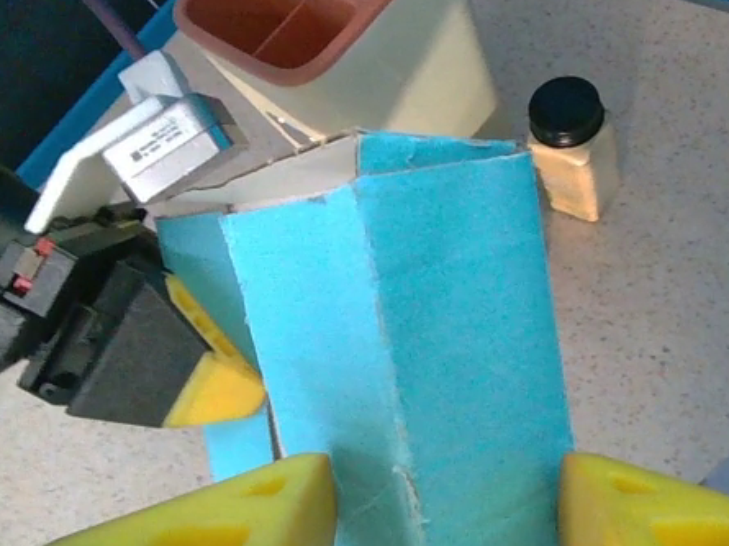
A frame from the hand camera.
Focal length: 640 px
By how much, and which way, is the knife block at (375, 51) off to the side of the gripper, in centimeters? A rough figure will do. 3 cm to the left
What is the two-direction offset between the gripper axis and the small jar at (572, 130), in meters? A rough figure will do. 0.08 m to the right, 0.03 m down
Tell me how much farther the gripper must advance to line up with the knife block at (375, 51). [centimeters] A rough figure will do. 27 cm
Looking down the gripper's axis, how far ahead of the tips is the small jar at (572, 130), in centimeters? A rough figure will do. 29 cm
